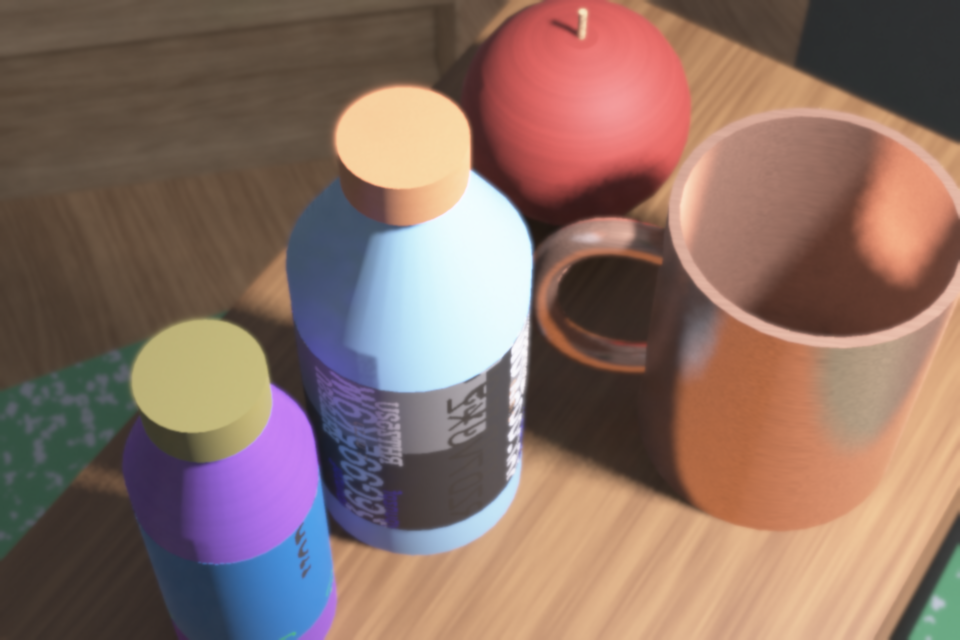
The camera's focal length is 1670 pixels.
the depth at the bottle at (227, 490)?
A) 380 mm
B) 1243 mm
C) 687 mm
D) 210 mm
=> A
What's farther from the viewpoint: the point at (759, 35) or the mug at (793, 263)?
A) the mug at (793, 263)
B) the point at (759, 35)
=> B
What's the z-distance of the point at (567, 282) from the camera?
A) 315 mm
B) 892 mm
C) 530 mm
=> C
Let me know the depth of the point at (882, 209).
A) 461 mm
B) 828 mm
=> A
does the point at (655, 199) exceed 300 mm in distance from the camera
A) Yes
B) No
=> A
